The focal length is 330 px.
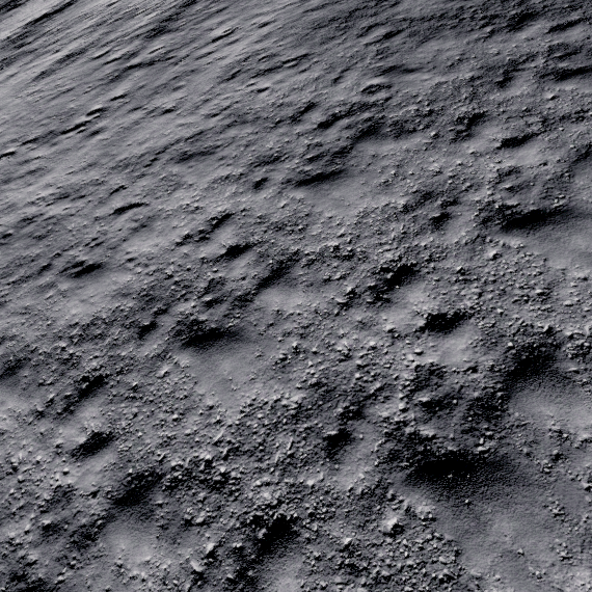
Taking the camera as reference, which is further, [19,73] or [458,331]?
[19,73]

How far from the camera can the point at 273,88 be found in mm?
9788

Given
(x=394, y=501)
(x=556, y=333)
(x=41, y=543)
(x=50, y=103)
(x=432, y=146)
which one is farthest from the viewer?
(x=50, y=103)

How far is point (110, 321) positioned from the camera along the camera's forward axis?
678 centimetres

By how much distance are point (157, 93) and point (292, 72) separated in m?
5.59

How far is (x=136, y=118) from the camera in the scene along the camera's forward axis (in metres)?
11.5

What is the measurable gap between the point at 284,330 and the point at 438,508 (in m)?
3.13

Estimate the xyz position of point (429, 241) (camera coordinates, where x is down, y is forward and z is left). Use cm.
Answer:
(-96, 575, -231)

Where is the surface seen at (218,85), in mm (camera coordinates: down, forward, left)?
(-7155, 10991, 2630)

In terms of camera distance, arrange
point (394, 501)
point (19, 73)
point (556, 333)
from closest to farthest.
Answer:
point (394, 501), point (556, 333), point (19, 73)

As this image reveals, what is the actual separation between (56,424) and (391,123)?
9076 millimetres

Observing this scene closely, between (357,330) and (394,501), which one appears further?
(357,330)

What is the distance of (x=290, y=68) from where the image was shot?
1017cm

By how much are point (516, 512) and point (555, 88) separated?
7790 millimetres

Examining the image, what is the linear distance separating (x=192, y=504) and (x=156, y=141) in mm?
9941

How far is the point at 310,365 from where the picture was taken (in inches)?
205

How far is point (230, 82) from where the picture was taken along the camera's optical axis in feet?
35.6

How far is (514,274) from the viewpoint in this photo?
5.06 m

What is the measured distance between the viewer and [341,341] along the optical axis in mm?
5275

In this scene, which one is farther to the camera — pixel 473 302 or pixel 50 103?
pixel 50 103

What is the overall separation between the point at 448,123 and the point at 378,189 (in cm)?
227

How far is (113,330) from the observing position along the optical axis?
664cm

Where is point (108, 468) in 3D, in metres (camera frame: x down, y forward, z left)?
(2.68, 5.26, 2.92)
